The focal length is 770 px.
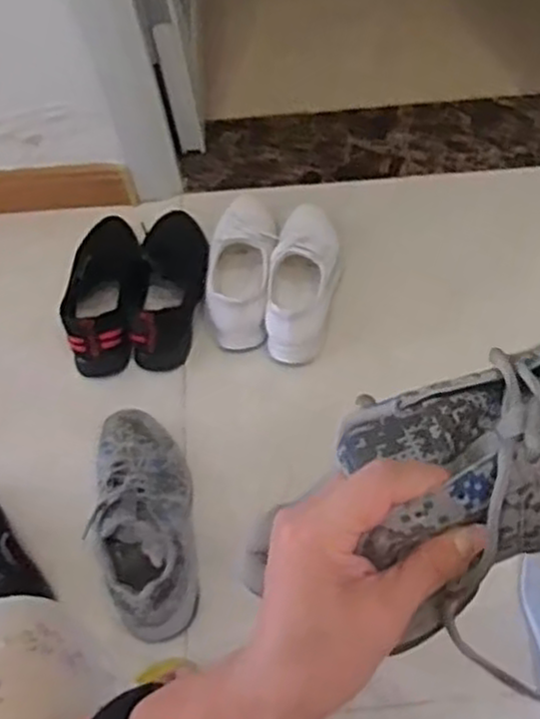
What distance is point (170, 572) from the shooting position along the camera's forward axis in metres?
0.841

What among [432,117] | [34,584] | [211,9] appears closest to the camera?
[34,584]

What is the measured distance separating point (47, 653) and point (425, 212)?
2.826ft

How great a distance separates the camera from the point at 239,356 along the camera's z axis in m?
1.067

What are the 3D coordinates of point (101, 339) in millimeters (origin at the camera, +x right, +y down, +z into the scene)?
(-217, -24, 1031)

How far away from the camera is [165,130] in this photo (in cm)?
116.6

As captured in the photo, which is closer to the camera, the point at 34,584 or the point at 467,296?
the point at 34,584

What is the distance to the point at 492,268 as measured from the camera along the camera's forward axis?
108.3 cm

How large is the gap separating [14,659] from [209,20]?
1.306 m

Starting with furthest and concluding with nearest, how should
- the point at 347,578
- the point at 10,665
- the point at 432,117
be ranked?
1. the point at 432,117
2. the point at 10,665
3. the point at 347,578

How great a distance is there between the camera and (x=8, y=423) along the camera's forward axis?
1.072 meters

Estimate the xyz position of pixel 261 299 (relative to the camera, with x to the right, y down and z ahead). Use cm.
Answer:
(-1.0, -7.8, 102.8)

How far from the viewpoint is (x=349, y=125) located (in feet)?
4.227

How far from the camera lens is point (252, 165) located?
50.20 inches

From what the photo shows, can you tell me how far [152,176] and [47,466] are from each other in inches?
18.21

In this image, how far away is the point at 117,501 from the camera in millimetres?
857

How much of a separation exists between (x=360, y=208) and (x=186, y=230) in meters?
0.256

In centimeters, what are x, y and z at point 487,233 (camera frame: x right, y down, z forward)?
(31.4, -18.0, 109.7)

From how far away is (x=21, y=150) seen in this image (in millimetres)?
1181

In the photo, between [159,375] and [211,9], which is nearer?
[159,375]

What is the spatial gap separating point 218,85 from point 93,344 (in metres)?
0.615

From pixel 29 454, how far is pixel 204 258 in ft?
1.173

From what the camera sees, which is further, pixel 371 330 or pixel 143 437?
pixel 371 330
